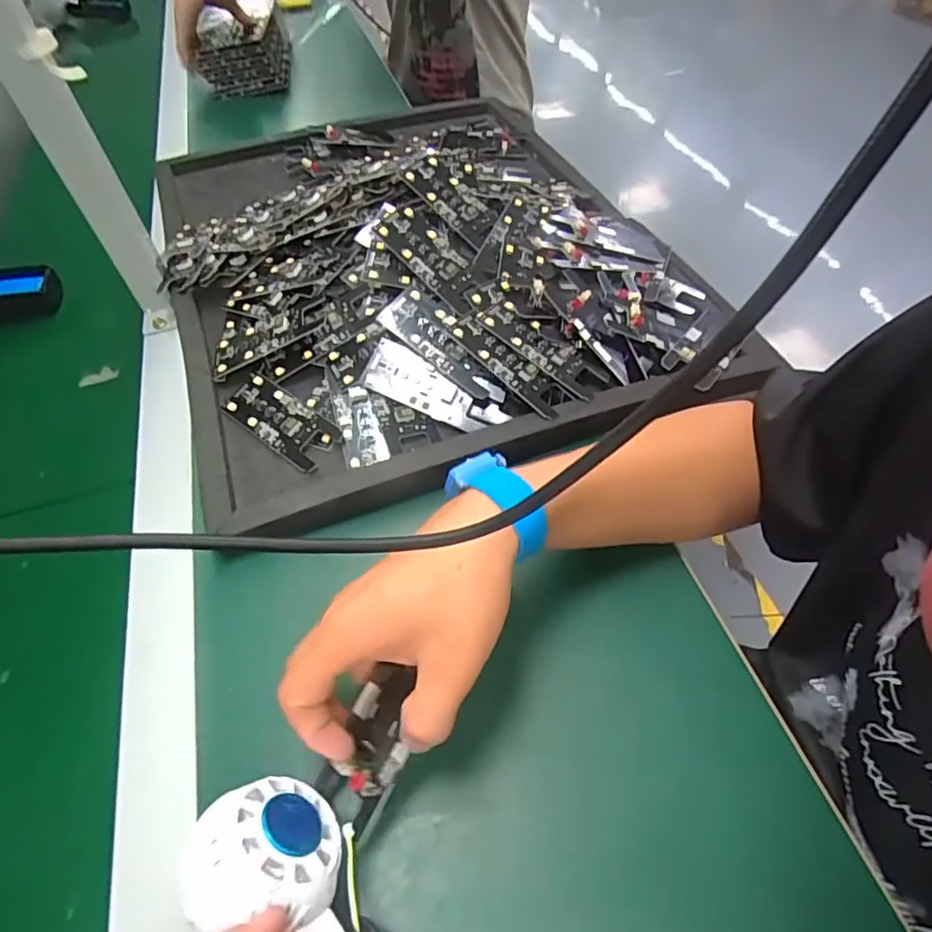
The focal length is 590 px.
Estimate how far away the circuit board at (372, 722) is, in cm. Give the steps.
Edge pixels: (408, 666), (361, 797)
True size ≈ 6.7 cm
Size in the image = √((408 − 361)² + (797 − 666)²) = 139 px
Distance from the camera = focal length × true size ÷ size in the image = 590 × 6.7 ÷ 139 = 28.4 cm
